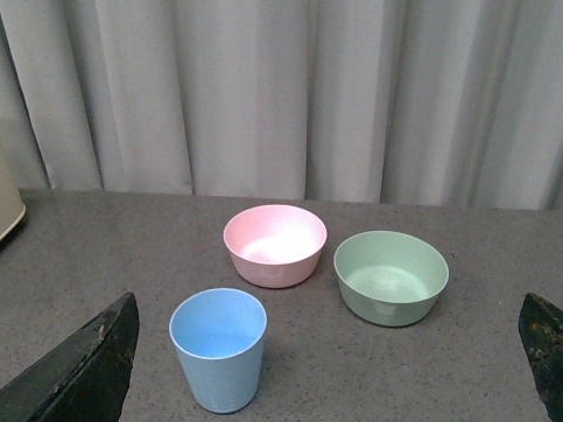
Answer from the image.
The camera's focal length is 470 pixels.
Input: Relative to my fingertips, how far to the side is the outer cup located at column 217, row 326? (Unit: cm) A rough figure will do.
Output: left 7 centimetres
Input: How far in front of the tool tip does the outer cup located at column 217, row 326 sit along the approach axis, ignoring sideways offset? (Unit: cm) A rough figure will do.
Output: about 22 centimetres
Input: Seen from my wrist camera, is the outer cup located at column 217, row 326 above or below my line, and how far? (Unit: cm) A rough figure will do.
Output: down 23 centimetres
